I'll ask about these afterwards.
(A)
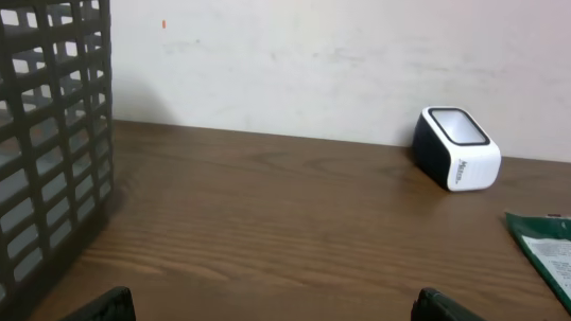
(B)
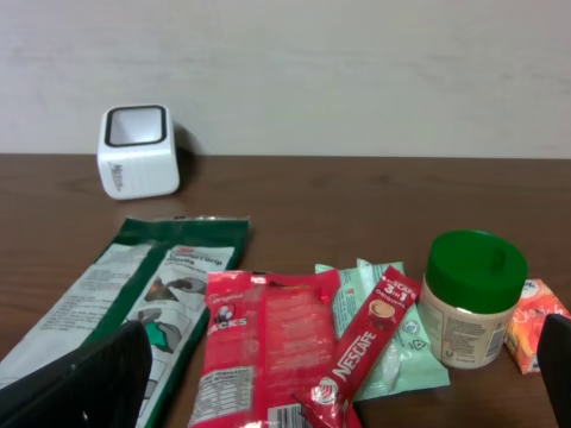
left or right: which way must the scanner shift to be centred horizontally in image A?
Left
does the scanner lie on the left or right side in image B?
Left
